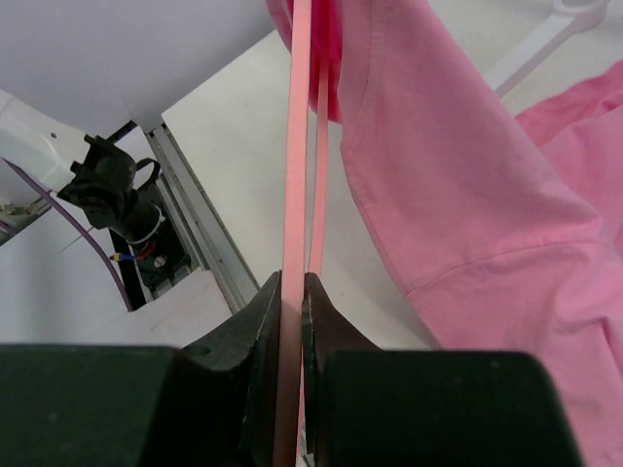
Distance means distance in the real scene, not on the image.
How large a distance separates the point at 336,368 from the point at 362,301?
1.143 ft

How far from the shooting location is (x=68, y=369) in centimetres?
3.3

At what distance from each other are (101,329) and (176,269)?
12.8cm

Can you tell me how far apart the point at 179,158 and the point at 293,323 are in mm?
624

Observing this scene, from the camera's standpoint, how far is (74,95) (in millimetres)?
685

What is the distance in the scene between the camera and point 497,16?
528mm

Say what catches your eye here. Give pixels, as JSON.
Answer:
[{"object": "shirt", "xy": [458, 175]}]

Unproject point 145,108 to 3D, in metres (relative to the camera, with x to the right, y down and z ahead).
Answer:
(-0.334, -0.263, 0.761)

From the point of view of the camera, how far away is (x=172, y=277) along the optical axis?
503mm

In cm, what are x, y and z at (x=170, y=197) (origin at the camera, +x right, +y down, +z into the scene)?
(-22.4, -6.6, 60.5)

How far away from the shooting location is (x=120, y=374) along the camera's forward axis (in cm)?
3.2

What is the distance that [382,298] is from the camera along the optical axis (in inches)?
14.74

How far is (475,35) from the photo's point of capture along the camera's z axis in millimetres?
525

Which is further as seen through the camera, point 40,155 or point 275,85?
point 275,85

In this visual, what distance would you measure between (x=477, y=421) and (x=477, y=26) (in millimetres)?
634

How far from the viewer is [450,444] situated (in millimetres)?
29

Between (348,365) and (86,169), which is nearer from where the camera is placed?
(348,365)
